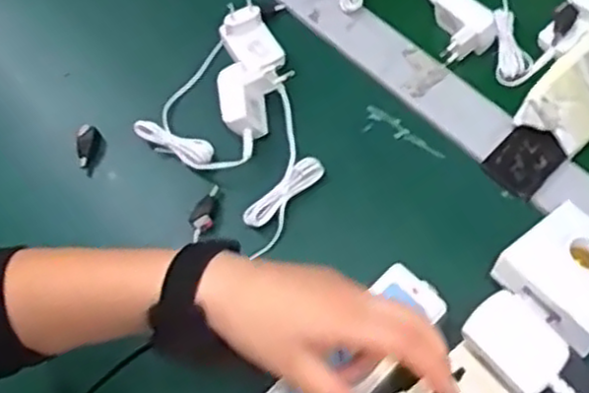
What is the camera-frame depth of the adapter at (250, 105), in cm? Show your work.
Opposite edges: (241, 62), (241, 134)
Real size across the view ≈ 6.2 cm
Size in the image = 134 − 62 = 72 px
Focal length ≈ 710 px
Distance = focal length × real size ÷ size in the image = 710 × 6.2 ÷ 72 = 61.1 cm
